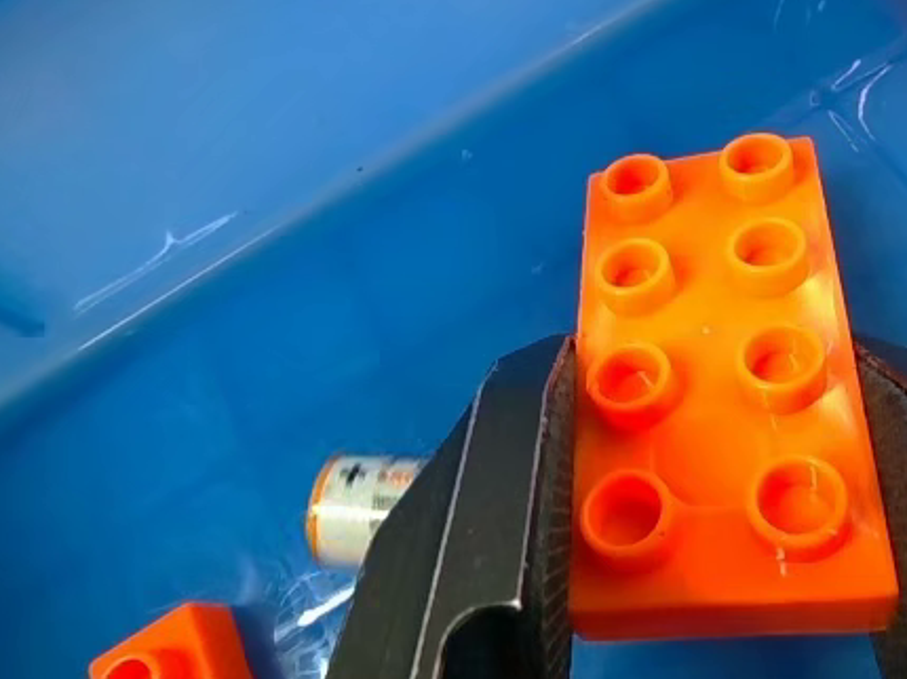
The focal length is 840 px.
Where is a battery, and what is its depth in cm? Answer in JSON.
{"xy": [359, 502], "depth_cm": 10.6}
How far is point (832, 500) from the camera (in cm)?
7.8
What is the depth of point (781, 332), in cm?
8.9
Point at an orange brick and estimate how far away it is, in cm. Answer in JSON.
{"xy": [720, 408], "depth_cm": 8.8}
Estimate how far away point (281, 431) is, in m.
0.12
